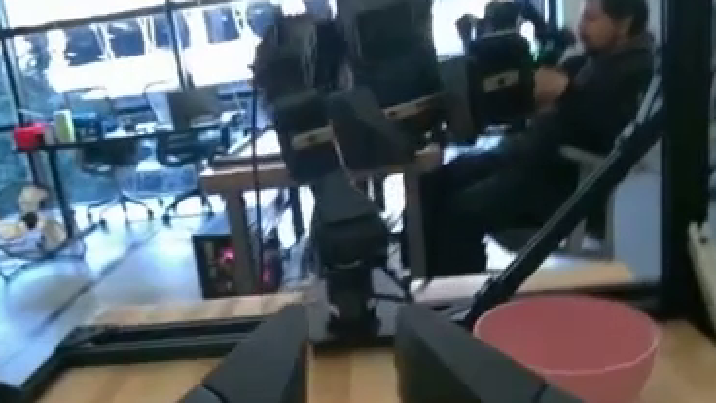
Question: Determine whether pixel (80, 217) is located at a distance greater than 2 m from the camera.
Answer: Yes.

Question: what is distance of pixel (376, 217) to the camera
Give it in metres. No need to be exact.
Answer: 0.7 m.

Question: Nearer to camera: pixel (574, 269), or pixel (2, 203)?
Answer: Pixel (574, 269).

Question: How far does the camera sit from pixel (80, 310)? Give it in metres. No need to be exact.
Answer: 3.0 m.

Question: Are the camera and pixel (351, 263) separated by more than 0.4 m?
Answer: Yes.

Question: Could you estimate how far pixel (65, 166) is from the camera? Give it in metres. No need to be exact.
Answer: 4.0 m.

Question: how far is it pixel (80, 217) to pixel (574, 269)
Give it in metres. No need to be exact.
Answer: 3.9 m.

